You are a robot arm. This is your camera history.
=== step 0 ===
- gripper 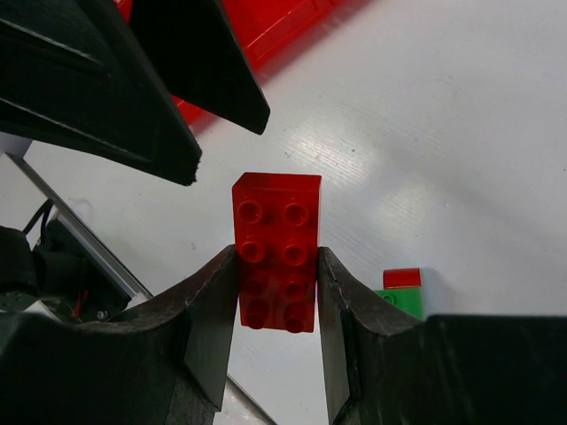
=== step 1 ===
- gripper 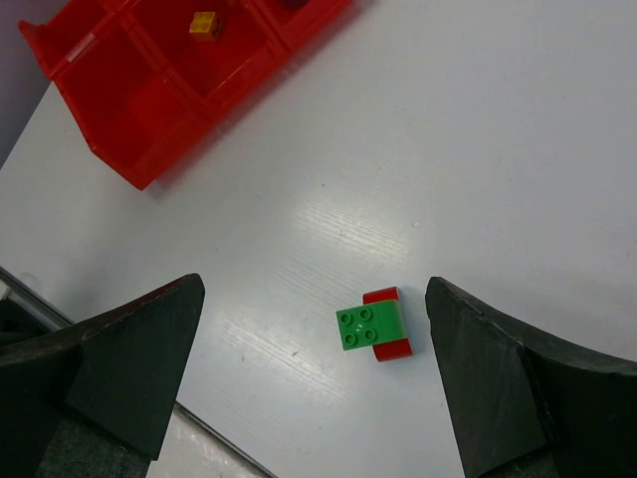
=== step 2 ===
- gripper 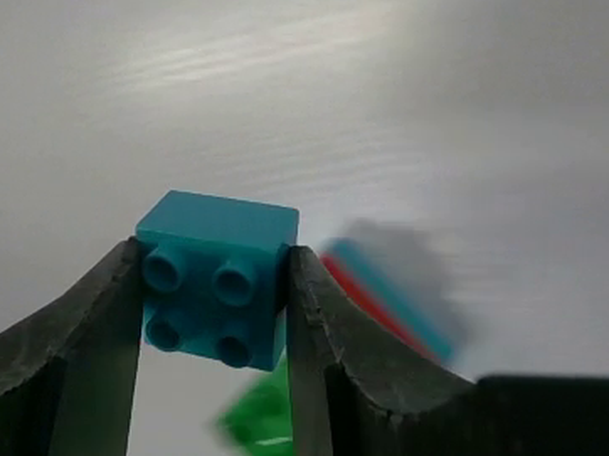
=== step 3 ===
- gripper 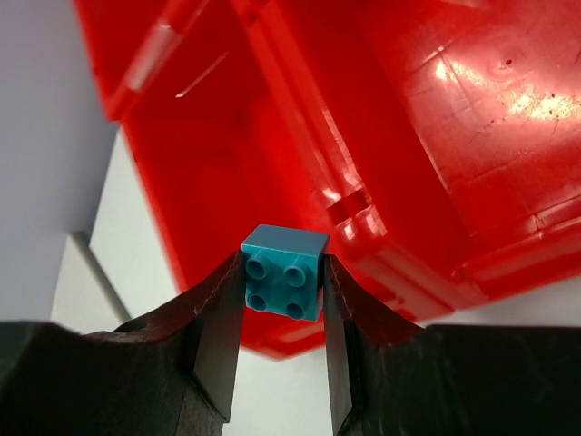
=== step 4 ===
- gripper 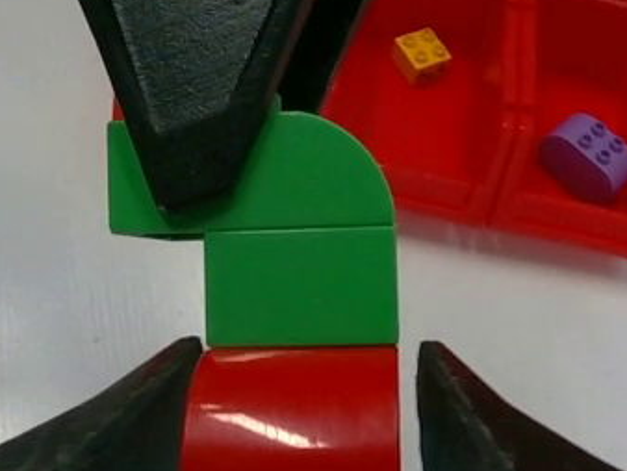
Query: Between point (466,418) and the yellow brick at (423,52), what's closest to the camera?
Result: point (466,418)
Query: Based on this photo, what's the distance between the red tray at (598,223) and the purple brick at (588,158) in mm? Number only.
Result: 49
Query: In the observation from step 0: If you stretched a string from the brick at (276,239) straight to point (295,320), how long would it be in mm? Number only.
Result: 35
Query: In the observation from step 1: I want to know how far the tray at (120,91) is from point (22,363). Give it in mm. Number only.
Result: 565
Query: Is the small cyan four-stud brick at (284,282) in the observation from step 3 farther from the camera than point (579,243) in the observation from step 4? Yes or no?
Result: no
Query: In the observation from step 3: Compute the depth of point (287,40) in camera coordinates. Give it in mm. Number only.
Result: 131
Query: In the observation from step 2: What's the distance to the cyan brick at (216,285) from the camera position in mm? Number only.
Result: 131
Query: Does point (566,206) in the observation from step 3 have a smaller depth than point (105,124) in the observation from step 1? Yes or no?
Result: yes
